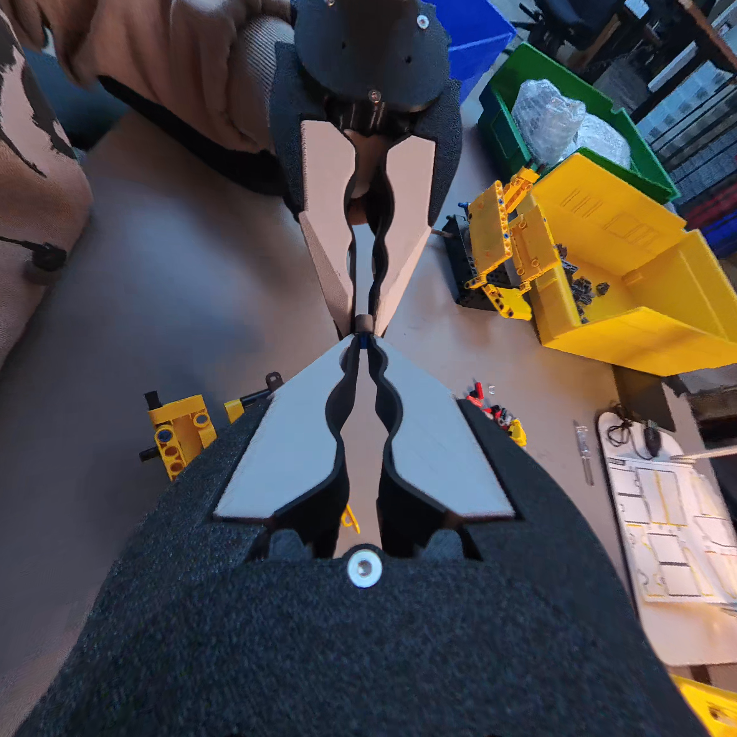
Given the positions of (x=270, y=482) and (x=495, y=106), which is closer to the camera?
(x=270, y=482)

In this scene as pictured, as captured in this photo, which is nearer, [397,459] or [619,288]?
[397,459]

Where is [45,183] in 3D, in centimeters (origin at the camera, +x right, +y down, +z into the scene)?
(-16.9, -9.7, 16.2)

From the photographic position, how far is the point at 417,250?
154mm

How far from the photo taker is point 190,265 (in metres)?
0.219

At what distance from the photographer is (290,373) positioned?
8.67 inches

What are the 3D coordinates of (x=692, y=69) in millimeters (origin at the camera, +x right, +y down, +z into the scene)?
(2278, -2102, 2175)

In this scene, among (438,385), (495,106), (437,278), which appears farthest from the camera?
(495,106)

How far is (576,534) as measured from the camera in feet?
0.198

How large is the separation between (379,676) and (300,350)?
20.4 cm

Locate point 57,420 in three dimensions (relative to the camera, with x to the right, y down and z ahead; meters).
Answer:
(-0.159, 0.027, 0.158)

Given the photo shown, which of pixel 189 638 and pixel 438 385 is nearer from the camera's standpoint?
pixel 189 638

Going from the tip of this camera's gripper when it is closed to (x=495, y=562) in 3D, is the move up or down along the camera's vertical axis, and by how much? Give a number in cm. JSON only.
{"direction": "down", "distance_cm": 5.0}

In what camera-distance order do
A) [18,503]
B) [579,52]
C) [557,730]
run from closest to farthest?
[557,730]
[18,503]
[579,52]

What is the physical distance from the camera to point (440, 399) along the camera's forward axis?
95 millimetres

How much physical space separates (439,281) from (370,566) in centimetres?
31.1

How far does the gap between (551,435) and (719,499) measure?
26.9cm

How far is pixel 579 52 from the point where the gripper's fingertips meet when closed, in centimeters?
467.1

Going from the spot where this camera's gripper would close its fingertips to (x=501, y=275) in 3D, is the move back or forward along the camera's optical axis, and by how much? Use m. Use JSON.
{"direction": "forward", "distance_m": 0.182}

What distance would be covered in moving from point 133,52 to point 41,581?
310mm

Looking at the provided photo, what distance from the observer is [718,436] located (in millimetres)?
1503

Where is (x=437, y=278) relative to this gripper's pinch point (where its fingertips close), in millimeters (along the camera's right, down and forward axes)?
(73, -81, 176)

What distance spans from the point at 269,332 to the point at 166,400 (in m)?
0.078

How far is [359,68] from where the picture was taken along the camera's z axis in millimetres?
139

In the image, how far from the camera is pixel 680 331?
31.0 cm

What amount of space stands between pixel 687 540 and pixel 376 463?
1.146 ft

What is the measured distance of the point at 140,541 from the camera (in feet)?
0.193
